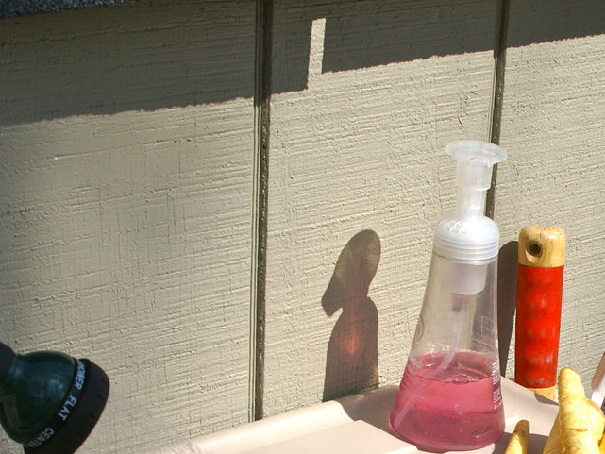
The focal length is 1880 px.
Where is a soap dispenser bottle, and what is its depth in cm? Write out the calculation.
Location: (456, 322)
Endpoints: (443, 450), (475, 140)
Size in pixels = √((475 − 443)² + (450 − 140)²) = 312 px
Actual size ≈ 18.6 cm
Depth = focal length × actual size / size in pixels = 1880 × 18.6 / 312 = 112.1 cm
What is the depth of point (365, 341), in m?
1.177
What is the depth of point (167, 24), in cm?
100.6
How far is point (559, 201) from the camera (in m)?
1.220
